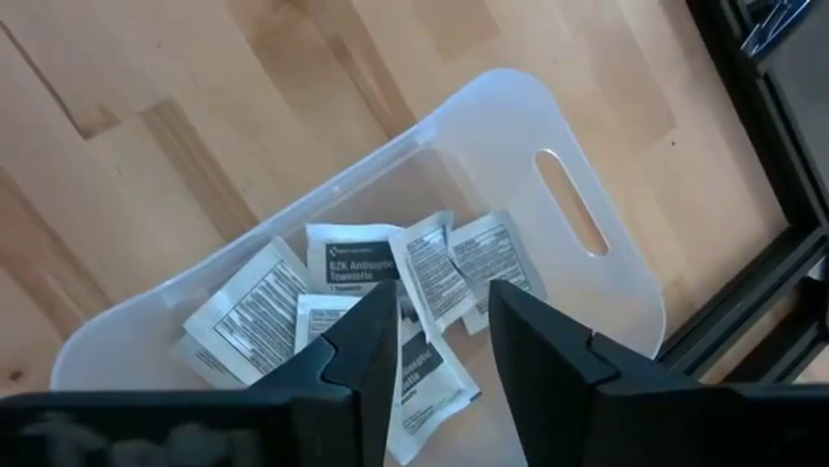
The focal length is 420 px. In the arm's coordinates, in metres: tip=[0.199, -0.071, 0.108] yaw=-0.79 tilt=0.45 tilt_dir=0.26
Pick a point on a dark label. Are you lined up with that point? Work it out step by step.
Dark label: at (358, 261)
Going straight down, the gripper lands at: (384, 274)
Error right in the image ≈ -0.013 m
Error up in the image ≈ 0.006 m
Image right, in the arm's axes = (cos(yaw), sin(yaw)) = (cos(-0.79), sin(-0.79)) = (0.704, -0.710)
Image up, in the arm's axes = (-sin(yaw), cos(yaw)) = (0.710, 0.704)
Move = error right × image right + error up × image up = -0.013 × (0.704, -0.710) + 0.006 × (0.710, 0.704) = (-0.005, 0.013) m
New position = tip + move = (0.199, -0.071) + (-0.005, 0.013) = (0.194, -0.058) m
Distance to move = √((-0.005)² + 0.013²) = 0.014 m
Lined up (within 0.02 m)? 0.014 < 0.02, so yes
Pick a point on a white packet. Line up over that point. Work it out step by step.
White packet: at (242, 324)
Going straight down, the gripper lands at: (384, 274)
Error right in the image ≈ -0.065 m
Error up in the image ≈ -0.020 m
Image right, in the arm's axes = (cos(yaw), sin(yaw)) = (cos(-0.79), sin(-0.79)) = (0.704, -0.710)
Image up, in the arm's axes = (-sin(yaw), cos(yaw)) = (0.710, 0.704)
Move = error right × image right + error up × image up = -0.065 × (0.704, -0.710) + (-0.020) × (0.710, 0.704) = (-0.060, 0.032) m
New position = tip + move = (0.199, -0.071) + (-0.060, 0.032) = (0.139, -0.039) m
Distance to move = √((-0.060)² + 0.032²) = 0.068 m
Lined up to begin with (within 0.02 m)? 0.068 ≥ 0.02, so no
